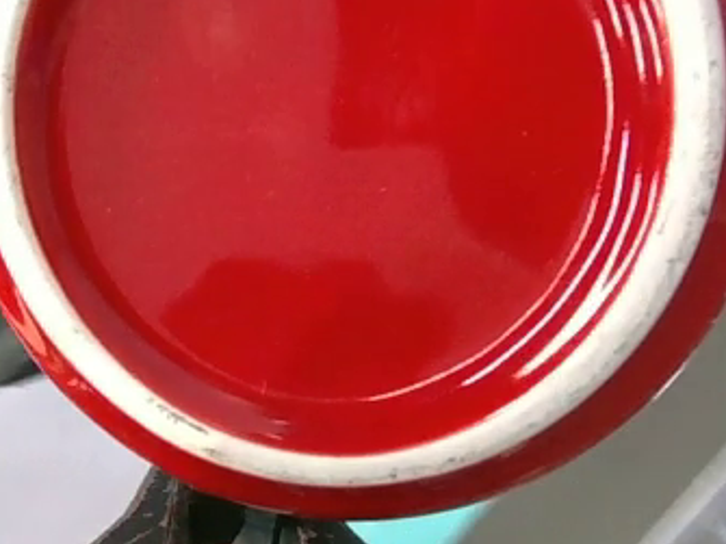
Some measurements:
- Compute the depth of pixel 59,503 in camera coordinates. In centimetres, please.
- 81 centimetres
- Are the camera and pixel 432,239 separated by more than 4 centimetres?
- yes
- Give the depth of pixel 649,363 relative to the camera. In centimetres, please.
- 9 centimetres
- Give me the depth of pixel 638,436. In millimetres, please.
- 522 millimetres
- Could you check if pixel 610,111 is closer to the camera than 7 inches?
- yes
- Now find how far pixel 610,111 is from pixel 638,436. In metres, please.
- 0.47 metres
